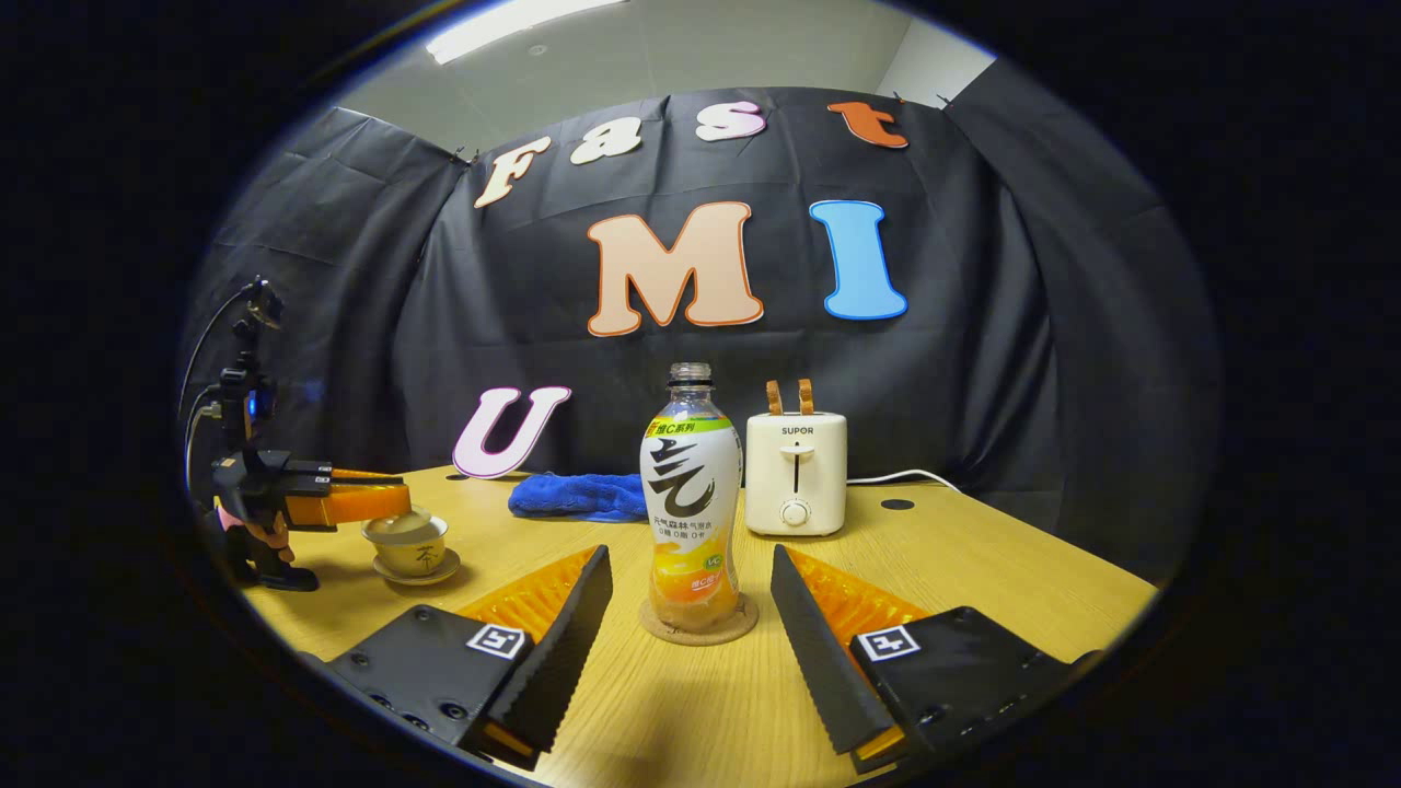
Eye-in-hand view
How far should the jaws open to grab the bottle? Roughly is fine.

About 56 mm across.

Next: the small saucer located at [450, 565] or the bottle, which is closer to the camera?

The bottle is in front.

